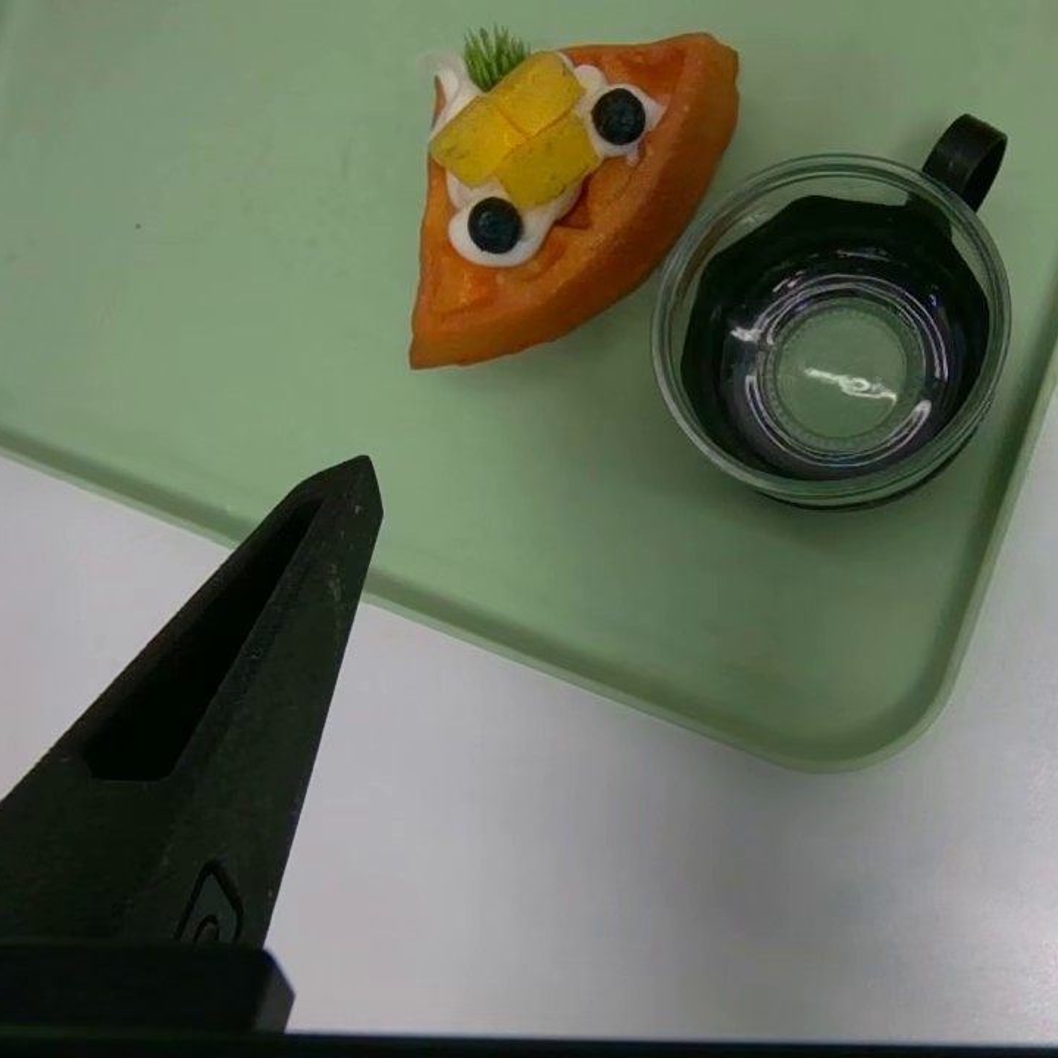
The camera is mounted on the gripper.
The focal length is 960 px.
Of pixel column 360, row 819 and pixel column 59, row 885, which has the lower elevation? Pixel column 360, row 819.
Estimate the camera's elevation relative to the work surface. 25.6 cm.
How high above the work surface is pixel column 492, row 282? 3.9 cm.
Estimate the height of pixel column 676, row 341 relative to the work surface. 4.6 cm.
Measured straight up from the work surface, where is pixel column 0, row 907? 20.6 cm.
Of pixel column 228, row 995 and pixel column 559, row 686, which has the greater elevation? Pixel column 228, row 995.
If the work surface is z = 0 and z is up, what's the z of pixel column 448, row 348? 3.0 cm.
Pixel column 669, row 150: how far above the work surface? 3.9 cm.
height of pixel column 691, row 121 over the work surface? 3.7 cm.
